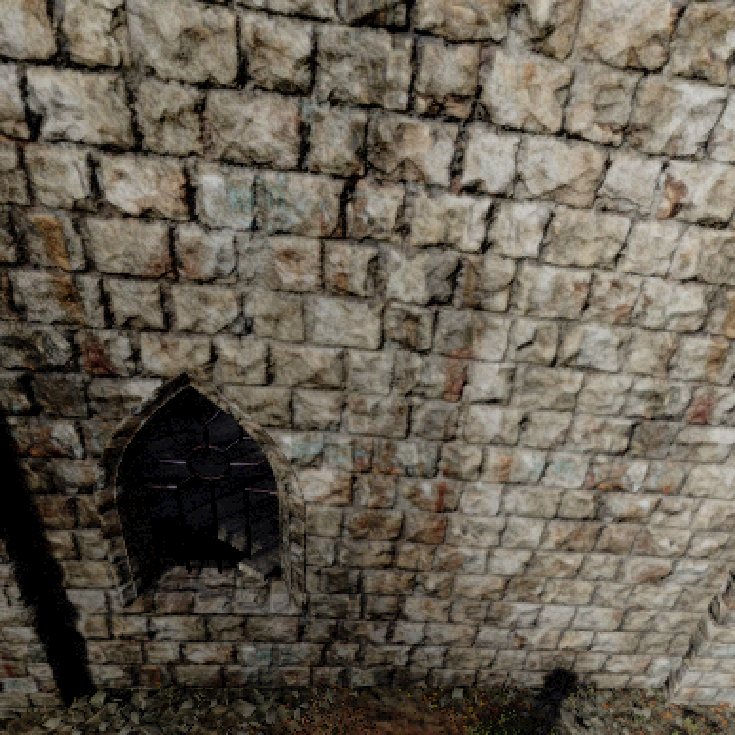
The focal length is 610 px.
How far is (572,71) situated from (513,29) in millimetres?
496

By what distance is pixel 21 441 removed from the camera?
614 centimetres

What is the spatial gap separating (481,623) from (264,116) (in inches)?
240

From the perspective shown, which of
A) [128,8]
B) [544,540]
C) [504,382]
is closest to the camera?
[128,8]

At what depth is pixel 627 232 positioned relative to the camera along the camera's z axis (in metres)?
4.97

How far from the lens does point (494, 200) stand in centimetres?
493

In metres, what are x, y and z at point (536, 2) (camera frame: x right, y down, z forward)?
(1.15, -2.36, 4.29)

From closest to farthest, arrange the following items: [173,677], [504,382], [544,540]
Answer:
[504,382] < [544,540] < [173,677]

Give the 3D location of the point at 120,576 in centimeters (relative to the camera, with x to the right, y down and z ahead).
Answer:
(-278, 243, 708)

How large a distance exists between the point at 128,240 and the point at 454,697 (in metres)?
6.85

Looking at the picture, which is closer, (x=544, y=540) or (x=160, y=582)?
(x=544, y=540)

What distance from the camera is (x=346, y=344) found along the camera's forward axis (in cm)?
559

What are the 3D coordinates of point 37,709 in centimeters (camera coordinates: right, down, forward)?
(-416, 439, 777)

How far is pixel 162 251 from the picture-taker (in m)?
5.23

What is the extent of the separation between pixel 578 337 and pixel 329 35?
9.90 feet

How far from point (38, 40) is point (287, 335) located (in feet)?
8.13

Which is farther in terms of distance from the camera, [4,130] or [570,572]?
[570,572]

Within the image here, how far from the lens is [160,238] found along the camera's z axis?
5.17 metres

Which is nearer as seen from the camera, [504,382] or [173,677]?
[504,382]

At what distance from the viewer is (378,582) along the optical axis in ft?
23.1

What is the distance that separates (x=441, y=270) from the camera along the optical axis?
522 centimetres

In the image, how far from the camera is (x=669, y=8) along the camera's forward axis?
4.24 meters

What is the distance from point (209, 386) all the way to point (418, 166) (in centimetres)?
268
